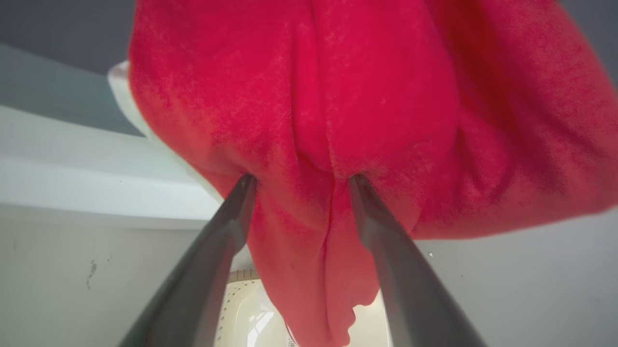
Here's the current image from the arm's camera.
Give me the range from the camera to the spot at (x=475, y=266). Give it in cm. 40.4 centimeters.
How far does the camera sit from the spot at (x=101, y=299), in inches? 14.0 inches.
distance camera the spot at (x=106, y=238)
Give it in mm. 385 millimeters.
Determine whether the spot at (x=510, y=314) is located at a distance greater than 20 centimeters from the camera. Yep.
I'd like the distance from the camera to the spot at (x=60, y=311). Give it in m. 0.346 meters.
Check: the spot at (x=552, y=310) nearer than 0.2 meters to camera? Nope.
